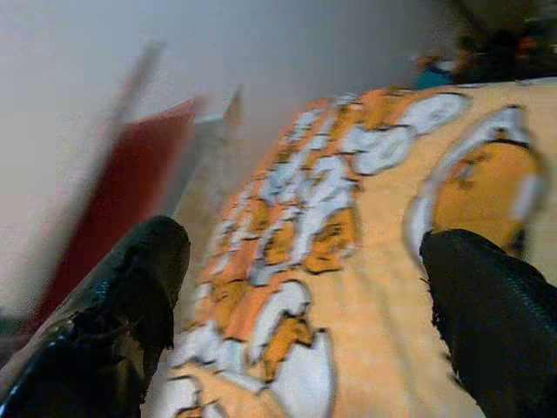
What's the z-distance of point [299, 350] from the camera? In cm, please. About 43.3 cm
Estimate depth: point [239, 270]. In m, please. About 0.753 m
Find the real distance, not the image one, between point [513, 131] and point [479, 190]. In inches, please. About 2.8 in
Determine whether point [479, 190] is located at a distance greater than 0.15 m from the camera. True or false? True
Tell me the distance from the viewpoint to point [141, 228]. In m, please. About 0.087 m
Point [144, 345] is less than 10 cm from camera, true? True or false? True
